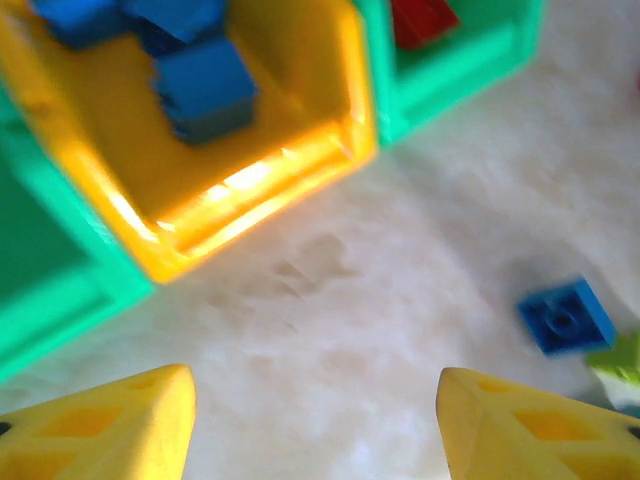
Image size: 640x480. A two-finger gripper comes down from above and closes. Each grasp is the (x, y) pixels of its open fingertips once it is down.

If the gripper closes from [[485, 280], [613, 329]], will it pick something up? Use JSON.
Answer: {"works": false, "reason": "blocked"}

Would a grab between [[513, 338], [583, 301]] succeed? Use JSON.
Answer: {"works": true}

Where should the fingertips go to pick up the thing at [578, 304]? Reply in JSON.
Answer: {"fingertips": [[555, 378], [560, 268]]}

